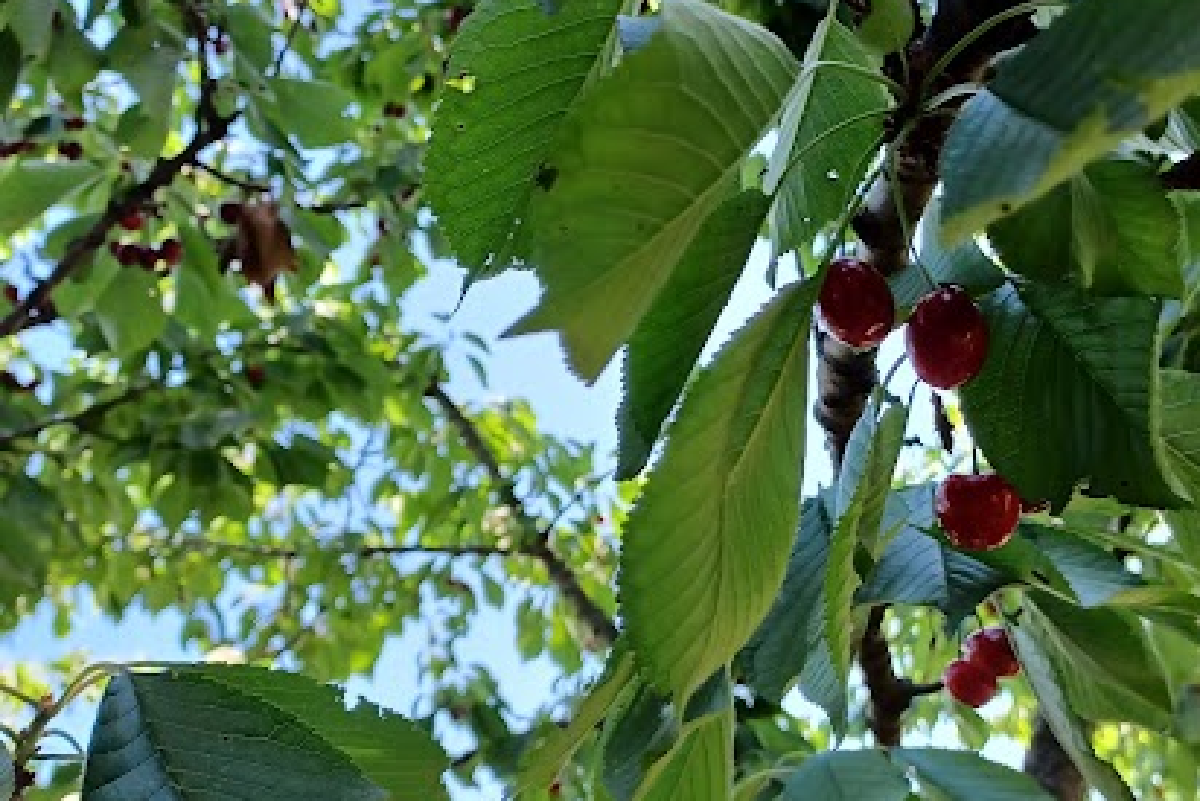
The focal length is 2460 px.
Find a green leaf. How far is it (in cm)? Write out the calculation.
Location: (720, 505)
Edges: (662, 691), (793, 286)
Size in pixels = sqrt((793 - 662)^2 + (691 - 286)^2) = 426 px
Real size ≈ 8.9 cm
Distance = focal length * real size / size in pixels = 2460 * 8.9 / 426 = 51.4 cm
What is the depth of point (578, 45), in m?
0.56
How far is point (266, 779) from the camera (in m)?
0.49
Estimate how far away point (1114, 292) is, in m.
0.54
